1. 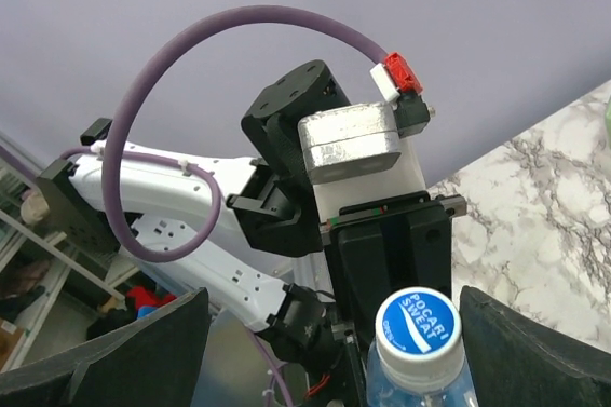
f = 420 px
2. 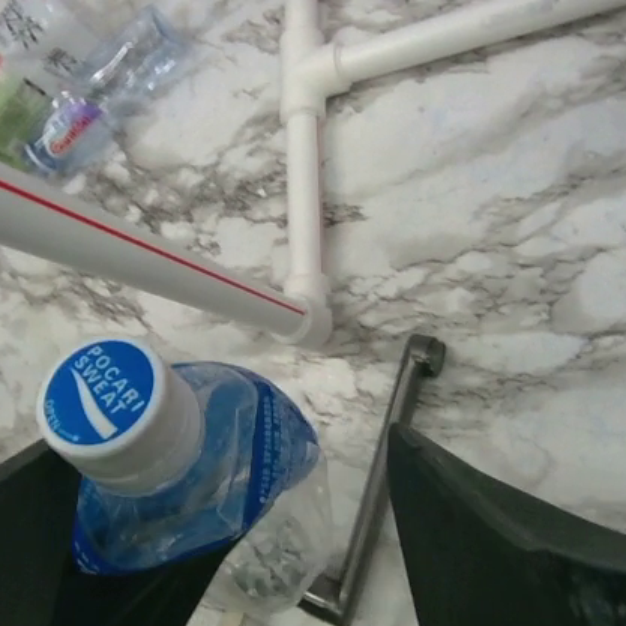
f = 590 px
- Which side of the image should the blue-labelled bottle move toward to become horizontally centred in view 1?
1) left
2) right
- 1)
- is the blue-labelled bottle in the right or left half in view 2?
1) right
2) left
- 2)
